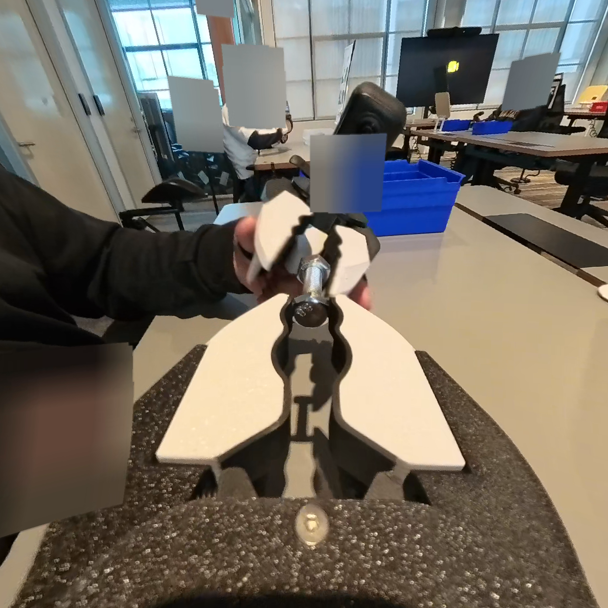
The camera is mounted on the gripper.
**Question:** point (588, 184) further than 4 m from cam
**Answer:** no

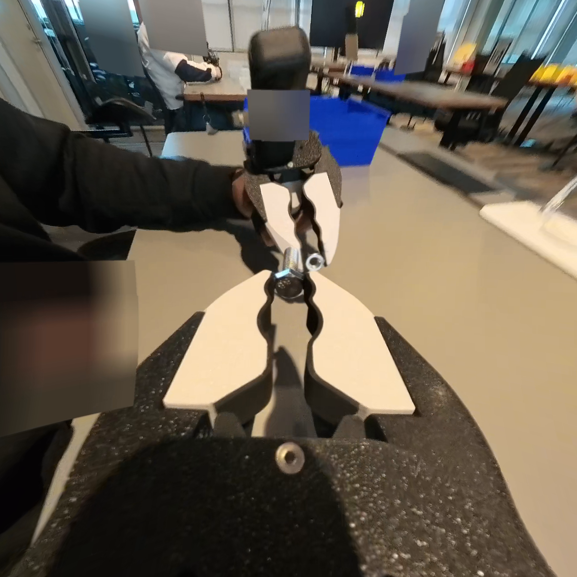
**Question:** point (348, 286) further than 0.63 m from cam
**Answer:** no

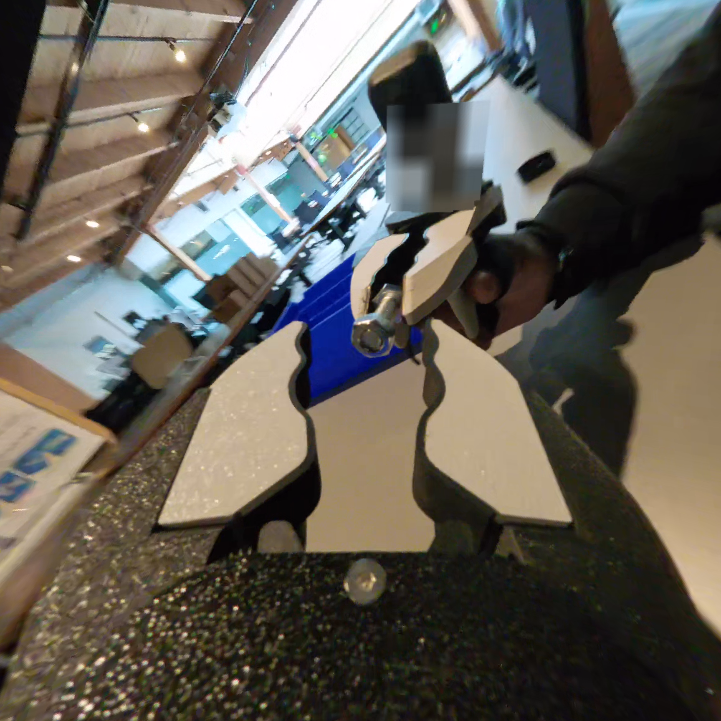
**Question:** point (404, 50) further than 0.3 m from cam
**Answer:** no

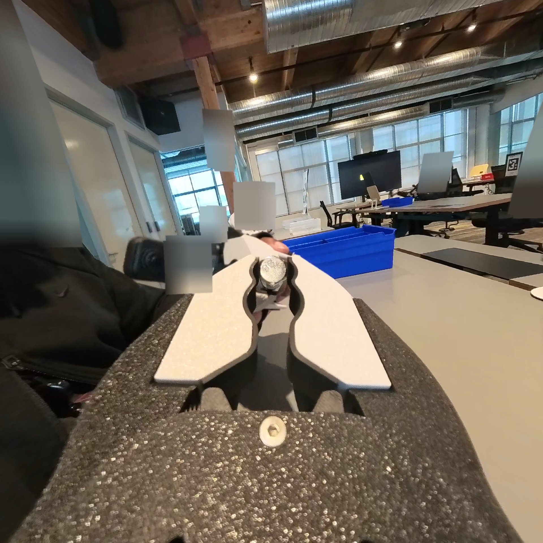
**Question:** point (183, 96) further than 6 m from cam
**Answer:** no

